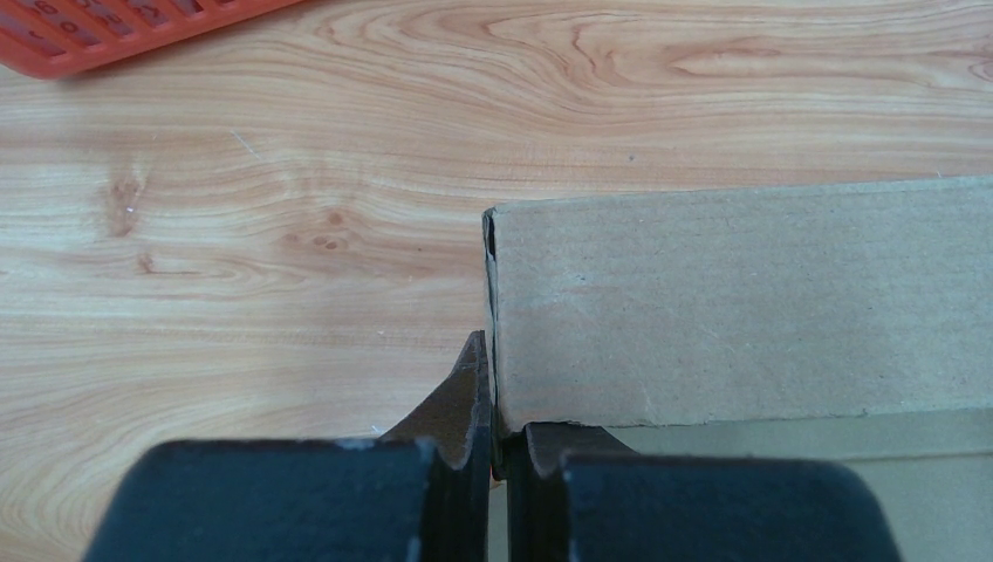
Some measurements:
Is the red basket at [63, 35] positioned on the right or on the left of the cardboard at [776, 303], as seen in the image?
left

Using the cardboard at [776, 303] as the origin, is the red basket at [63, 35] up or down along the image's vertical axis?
up

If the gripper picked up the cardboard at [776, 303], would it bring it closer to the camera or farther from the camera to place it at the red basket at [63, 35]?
farther

